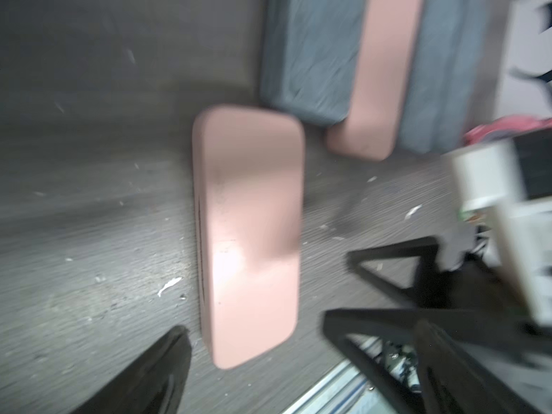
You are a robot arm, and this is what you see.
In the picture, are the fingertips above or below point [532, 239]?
below

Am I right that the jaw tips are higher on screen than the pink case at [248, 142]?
no

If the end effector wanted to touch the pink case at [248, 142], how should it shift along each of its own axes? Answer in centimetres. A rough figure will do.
3 cm left; 6 cm up; 7 cm forward

